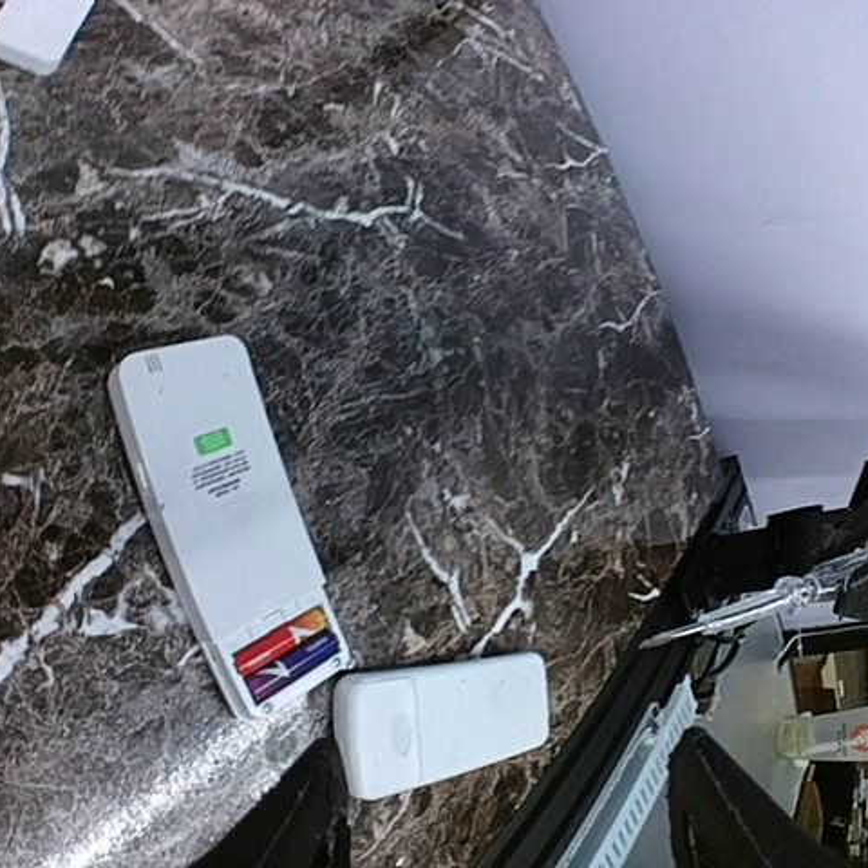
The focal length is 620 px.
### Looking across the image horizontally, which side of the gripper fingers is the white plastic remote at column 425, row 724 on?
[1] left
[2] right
[1]

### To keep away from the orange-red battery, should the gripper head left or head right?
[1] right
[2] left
[1]

